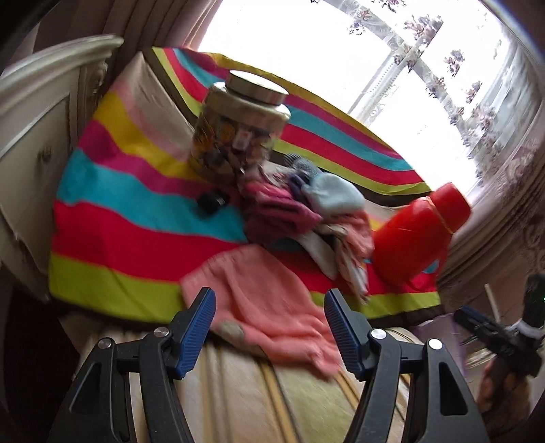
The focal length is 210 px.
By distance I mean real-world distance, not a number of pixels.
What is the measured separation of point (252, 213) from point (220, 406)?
240 millimetres

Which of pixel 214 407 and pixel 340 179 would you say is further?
pixel 340 179

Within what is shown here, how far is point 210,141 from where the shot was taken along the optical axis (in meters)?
0.283

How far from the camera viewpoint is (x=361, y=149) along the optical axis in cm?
62.3

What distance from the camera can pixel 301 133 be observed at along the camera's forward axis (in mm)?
528

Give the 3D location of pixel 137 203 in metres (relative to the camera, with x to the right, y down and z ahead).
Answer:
(-0.162, -0.038, 0.222)

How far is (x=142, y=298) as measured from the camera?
0.174 metres

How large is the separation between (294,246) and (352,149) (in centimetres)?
47.6

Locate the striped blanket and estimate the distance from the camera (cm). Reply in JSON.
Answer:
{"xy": [112, 211], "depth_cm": 18.7}

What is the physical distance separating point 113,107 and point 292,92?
49.2 centimetres

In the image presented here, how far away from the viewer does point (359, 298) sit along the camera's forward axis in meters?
0.274

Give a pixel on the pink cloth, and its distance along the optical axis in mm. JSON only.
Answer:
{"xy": [269, 307], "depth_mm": 214}

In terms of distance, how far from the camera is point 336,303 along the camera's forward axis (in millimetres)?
96

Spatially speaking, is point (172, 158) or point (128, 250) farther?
point (172, 158)

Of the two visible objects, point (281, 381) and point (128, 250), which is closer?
point (281, 381)

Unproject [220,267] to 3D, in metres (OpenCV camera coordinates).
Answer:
(-0.053, 0.036, 0.224)

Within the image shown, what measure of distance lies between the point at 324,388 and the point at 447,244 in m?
0.339

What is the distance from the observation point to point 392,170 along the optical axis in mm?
644

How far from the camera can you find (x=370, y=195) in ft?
1.951
